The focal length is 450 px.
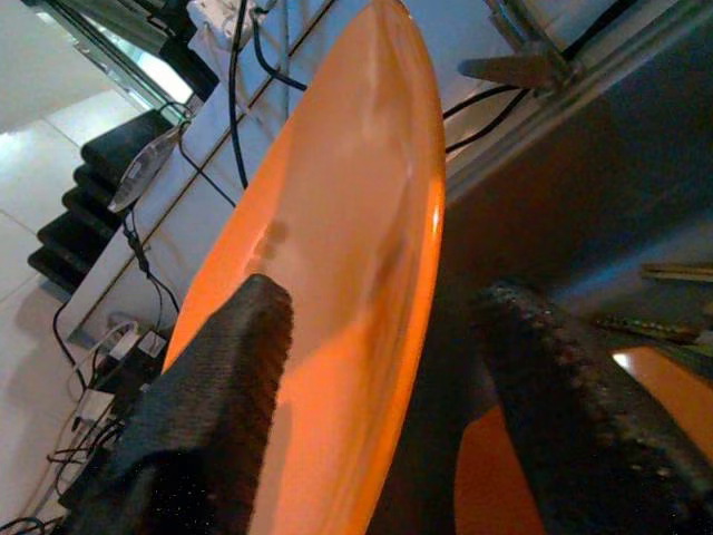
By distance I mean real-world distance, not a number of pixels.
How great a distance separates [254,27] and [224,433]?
44.4 cm

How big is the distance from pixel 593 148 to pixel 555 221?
71mm

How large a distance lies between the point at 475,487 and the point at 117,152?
64.2 cm

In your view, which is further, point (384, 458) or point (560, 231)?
point (560, 231)

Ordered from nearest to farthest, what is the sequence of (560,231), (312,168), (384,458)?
(384,458), (312,168), (560,231)

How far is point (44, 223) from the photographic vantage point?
0.920m

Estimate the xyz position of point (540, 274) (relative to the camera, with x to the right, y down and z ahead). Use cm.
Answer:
(18.2, 1.2, 43.9)

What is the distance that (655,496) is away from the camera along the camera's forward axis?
0.187 feet

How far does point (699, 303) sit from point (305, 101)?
1.161ft

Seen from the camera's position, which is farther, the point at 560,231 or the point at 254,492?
the point at 560,231

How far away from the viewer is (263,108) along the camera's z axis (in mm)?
487

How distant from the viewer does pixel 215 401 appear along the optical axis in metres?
0.063

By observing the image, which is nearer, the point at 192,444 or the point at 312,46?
the point at 192,444

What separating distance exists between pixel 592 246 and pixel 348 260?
33.3 cm

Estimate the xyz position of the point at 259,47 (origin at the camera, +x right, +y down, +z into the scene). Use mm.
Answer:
(-91, -199, 411)

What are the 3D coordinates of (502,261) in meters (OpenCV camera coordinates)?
(0.144, -0.001, 0.438)

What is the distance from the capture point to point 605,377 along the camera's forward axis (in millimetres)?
67

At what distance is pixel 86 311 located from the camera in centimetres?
80.9

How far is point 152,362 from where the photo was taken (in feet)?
2.373

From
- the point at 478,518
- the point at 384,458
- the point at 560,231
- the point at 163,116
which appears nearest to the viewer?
the point at 384,458

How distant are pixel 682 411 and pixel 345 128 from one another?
0.879 feet

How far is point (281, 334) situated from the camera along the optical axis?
0.089m

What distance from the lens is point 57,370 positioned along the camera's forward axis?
31.28 inches
